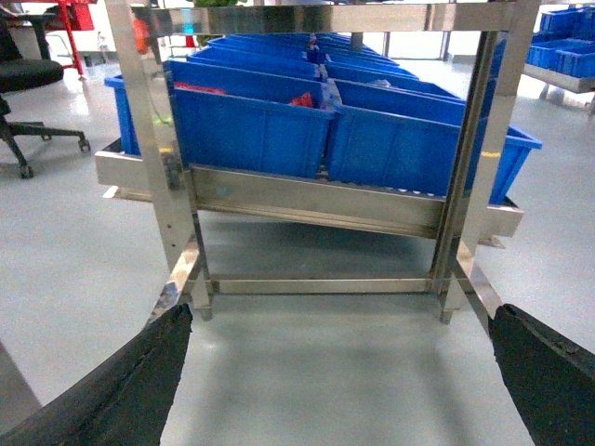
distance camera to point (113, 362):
3.1 inches
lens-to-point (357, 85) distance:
42.7 inches
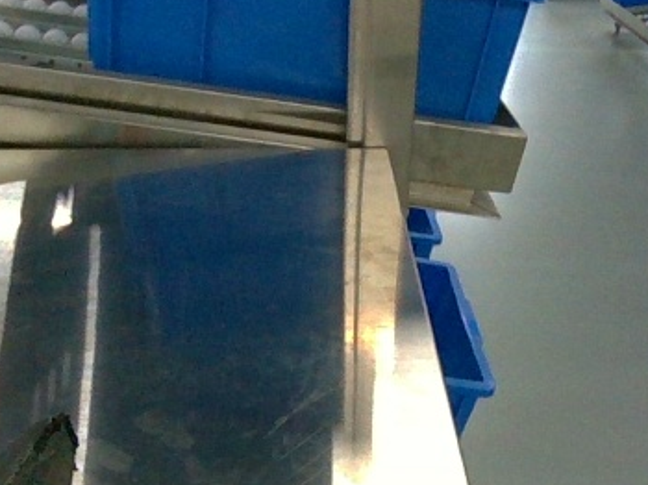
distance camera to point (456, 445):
15.2 inches
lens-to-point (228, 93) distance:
30.6 inches
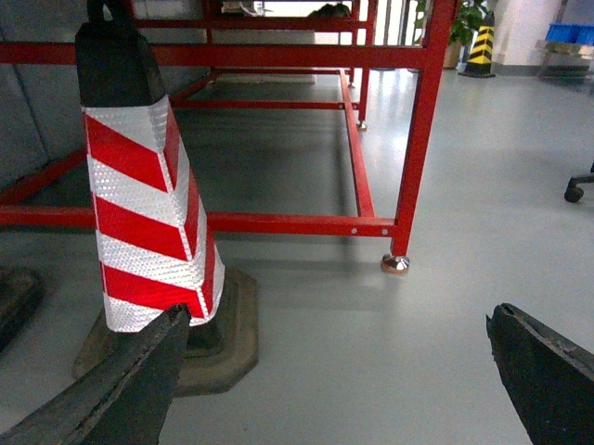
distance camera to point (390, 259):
41.5 inches
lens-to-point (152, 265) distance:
26.1 inches
